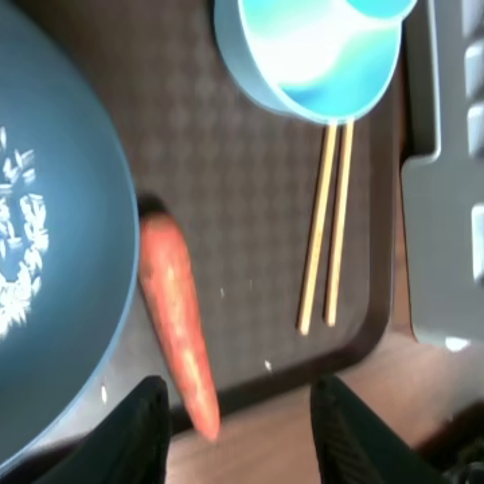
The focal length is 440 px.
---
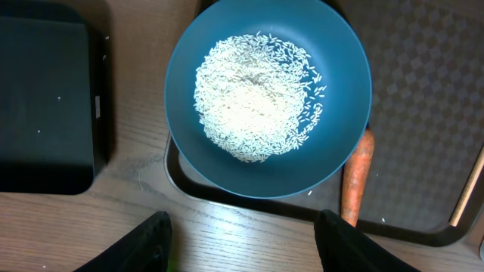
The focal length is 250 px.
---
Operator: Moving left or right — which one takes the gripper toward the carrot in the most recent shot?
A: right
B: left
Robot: A: right
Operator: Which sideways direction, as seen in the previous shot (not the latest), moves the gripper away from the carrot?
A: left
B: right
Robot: B: right
